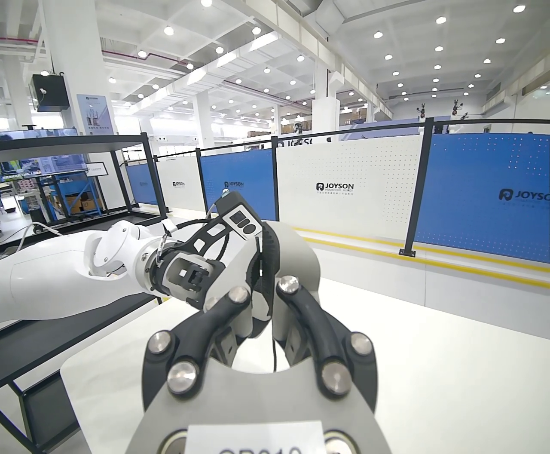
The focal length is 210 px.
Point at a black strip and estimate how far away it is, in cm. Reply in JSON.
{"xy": [407, 251], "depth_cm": 175.6}
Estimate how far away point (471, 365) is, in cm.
34.8
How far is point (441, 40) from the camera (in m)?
3.721
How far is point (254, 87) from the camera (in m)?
5.688
